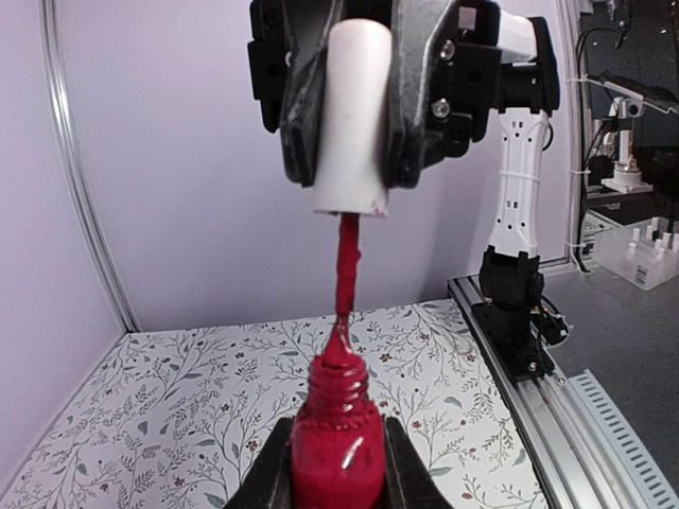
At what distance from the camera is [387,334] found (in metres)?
0.584

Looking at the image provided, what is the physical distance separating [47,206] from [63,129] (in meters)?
0.170

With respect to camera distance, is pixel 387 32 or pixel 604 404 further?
pixel 604 404

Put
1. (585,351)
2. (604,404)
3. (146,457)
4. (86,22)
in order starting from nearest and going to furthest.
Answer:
(604,404)
(146,457)
(585,351)
(86,22)

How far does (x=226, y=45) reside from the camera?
55.8 centimetres

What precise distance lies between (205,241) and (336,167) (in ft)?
2.223

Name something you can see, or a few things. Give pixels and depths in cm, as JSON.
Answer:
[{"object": "white cap", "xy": [353, 117], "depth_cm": 6.8}, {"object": "bottle", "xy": [337, 445], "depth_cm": 6.2}]

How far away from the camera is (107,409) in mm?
476

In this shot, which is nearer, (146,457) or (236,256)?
(146,457)

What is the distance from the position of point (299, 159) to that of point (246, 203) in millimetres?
620

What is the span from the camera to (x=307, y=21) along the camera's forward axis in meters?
0.083

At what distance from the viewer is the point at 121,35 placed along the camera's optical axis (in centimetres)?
53.9

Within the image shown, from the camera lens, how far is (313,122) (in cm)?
7.0

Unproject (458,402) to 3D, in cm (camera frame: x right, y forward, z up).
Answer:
(15.7, 41.6, -19.5)

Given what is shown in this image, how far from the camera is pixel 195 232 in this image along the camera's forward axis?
68.7 cm

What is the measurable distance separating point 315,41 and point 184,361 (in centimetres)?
63.2

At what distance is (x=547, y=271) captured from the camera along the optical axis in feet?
2.154

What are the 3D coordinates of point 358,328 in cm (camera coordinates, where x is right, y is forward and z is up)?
(3.8, 61.9, -13.6)
